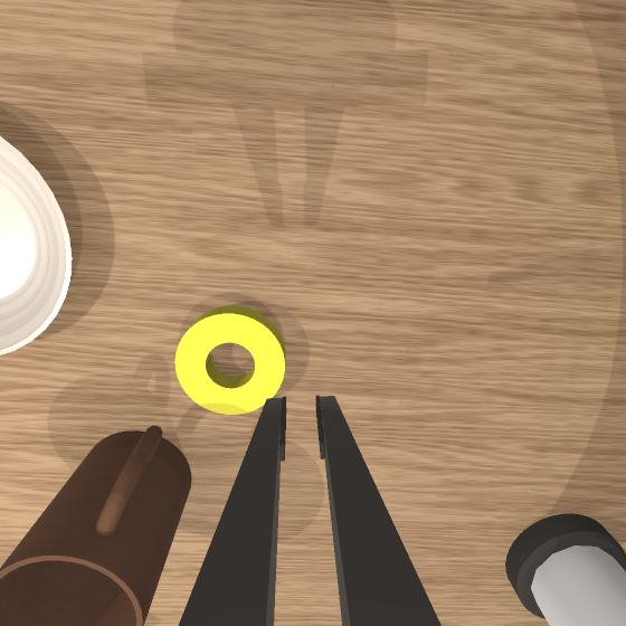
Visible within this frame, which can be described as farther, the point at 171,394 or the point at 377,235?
the point at 171,394

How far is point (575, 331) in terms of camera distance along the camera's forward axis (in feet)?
1.002

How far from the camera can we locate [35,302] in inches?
10.62

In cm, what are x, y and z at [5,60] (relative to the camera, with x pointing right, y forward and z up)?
(-17.4, 24.4, 14.2)

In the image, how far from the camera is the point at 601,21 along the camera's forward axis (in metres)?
0.252

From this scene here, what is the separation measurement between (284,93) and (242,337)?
14.9cm

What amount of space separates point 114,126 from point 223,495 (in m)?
0.265

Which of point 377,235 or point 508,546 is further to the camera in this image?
point 508,546

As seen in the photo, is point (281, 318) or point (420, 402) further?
point (420, 402)

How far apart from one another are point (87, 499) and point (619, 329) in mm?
362

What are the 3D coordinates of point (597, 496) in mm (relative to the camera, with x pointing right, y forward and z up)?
(227, 346, -147)

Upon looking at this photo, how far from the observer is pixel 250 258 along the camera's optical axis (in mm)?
281

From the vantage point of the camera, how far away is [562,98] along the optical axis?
0.862 feet

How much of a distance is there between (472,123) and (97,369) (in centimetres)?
29.2

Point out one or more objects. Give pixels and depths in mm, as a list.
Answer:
- mug (101, 539): 221 mm

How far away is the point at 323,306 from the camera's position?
292mm

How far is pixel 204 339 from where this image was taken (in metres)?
0.275

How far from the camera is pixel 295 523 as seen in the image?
1.117ft
